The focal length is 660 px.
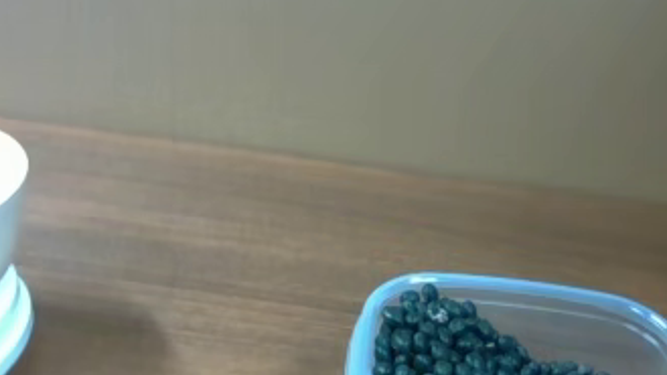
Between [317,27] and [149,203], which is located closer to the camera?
[149,203]

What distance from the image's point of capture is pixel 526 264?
49.3 cm

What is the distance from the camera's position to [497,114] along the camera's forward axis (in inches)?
23.80

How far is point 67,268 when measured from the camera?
17.75 inches

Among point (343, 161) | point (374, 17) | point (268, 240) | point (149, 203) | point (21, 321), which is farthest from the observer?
point (343, 161)

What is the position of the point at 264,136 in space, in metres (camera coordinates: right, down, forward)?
(-0.063, -0.049, 0.646)

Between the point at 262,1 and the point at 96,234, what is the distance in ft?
0.804

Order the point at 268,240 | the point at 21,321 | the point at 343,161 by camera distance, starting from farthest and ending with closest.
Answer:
1. the point at 343,161
2. the point at 268,240
3. the point at 21,321

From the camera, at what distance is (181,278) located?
0.447m

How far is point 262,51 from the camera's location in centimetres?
61.1

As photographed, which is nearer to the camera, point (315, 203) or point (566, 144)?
point (315, 203)

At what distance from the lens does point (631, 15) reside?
54.9 centimetres

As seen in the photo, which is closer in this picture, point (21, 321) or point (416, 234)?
point (21, 321)

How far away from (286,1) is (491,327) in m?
0.374

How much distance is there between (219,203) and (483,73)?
0.849ft

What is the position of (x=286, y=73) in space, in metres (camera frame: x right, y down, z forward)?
(-0.040, -0.104, 0.616)

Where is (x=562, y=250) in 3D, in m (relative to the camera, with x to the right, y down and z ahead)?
(0.187, 0.051, 0.517)

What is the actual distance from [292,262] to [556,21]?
1.028 feet

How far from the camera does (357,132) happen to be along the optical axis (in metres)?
0.631

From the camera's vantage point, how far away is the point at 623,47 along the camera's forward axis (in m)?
0.562

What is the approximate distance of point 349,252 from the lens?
19.38 inches

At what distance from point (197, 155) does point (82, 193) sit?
0.372 feet

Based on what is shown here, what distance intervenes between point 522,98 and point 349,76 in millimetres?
161
